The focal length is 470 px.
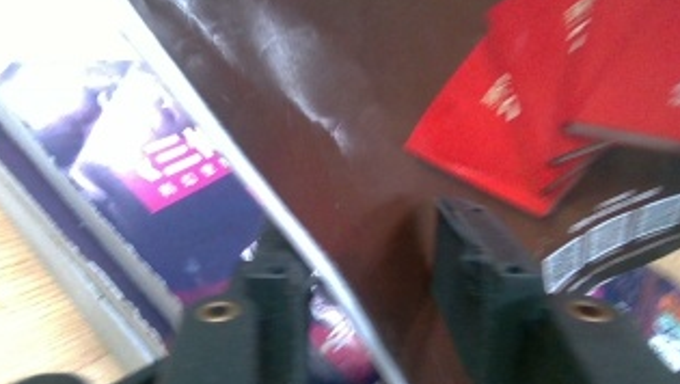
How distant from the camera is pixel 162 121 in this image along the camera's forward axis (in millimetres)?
178

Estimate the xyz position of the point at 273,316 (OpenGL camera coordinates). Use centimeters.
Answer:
(-1.1, -2.1, -7.8)

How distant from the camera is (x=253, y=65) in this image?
9.4cm

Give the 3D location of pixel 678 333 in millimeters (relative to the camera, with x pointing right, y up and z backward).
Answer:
(143, -60, -198)

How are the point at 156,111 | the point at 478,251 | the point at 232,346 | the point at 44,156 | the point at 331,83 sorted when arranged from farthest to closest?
the point at 156,111, the point at 44,156, the point at 331,83, the point at 478,251, the point at 232,346

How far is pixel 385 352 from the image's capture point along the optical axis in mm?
98

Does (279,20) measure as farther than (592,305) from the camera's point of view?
Yes

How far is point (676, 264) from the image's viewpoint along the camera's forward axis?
1.063ft

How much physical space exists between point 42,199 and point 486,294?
0.136m

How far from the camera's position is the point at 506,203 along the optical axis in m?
0.136

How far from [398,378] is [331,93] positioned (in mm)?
63

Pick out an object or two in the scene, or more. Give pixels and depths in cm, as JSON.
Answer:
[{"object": "lifted magazine", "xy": [385, 89], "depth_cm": 11.2}]

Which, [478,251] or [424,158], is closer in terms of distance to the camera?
[478,251]

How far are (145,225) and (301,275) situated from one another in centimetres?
7.9

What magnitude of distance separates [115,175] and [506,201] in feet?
0.399

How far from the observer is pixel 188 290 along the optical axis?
0.130 meters

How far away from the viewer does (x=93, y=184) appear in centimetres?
14.4

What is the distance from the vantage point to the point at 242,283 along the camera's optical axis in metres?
0.077
